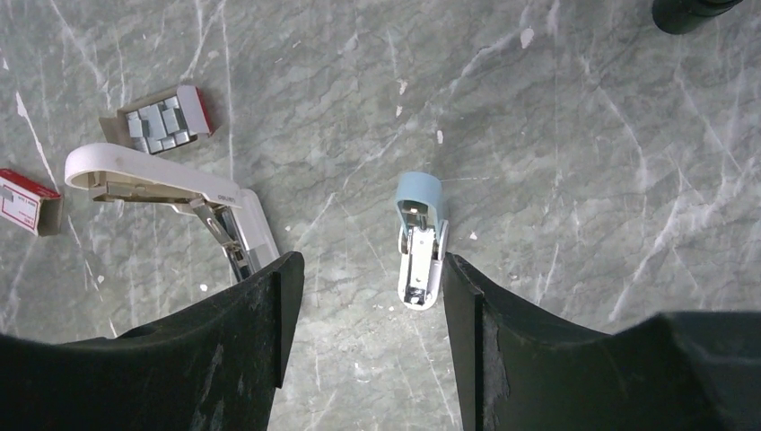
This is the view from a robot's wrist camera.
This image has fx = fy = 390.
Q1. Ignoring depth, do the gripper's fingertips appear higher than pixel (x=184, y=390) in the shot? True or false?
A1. True.

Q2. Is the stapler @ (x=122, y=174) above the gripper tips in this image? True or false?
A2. True.

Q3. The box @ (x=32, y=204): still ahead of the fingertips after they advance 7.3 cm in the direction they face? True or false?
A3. True.

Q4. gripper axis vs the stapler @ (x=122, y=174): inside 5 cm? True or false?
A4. False.

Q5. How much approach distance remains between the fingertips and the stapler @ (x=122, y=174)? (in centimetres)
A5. 5.7 cm.

